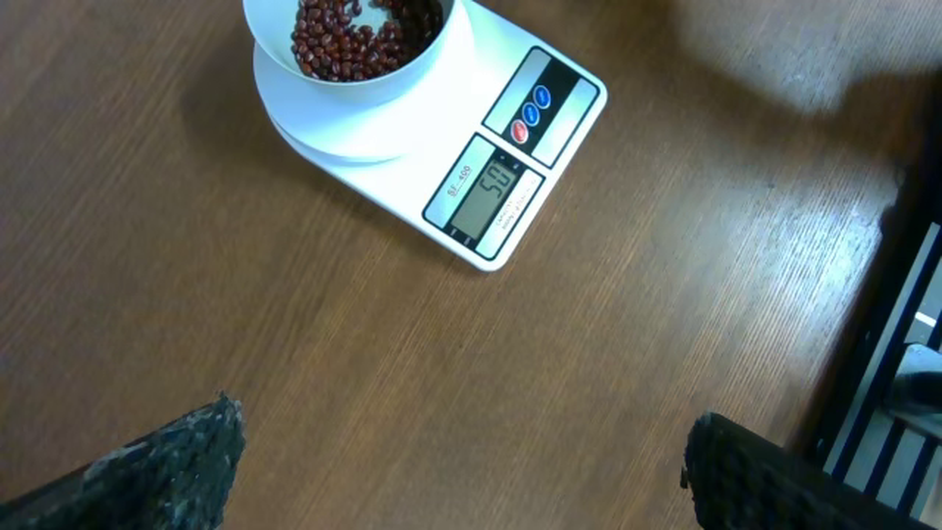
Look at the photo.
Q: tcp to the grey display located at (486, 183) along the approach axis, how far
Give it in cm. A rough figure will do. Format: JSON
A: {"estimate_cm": 23}
